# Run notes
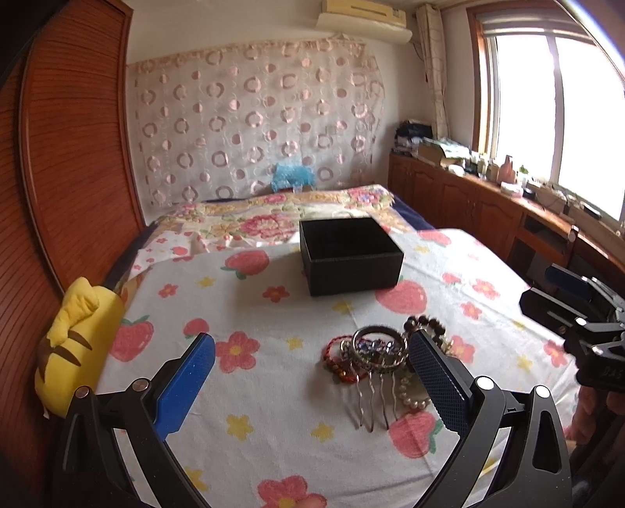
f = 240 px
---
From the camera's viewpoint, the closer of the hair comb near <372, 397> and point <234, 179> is the hair comb near <372, 397>.
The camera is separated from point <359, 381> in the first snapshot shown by 214 mm.
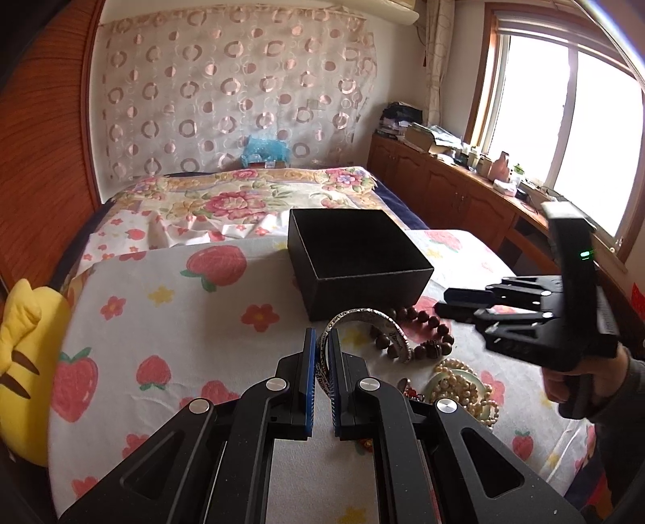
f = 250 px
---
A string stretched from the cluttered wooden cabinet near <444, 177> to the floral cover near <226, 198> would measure 1336 mm.
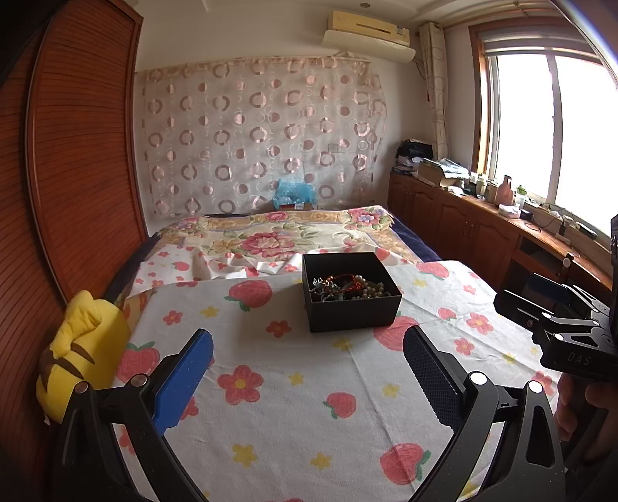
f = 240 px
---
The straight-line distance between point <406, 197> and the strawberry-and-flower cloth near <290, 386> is 2134 mm.
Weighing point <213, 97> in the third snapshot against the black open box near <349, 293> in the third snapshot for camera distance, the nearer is the black open box near <349, 293> in the third snapshot.
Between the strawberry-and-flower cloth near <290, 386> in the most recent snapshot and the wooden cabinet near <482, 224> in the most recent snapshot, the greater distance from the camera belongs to the wooden cabinet.
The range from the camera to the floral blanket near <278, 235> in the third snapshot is 1273 mm.
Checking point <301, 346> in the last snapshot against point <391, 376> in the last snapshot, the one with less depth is point <391, 376> in the last snapshot.
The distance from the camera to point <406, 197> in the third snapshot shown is 2018 mm.
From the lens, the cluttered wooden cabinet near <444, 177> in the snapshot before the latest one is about 1417 mm away.
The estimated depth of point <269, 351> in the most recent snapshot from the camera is 293 mm.
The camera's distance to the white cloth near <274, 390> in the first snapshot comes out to 208 mm.
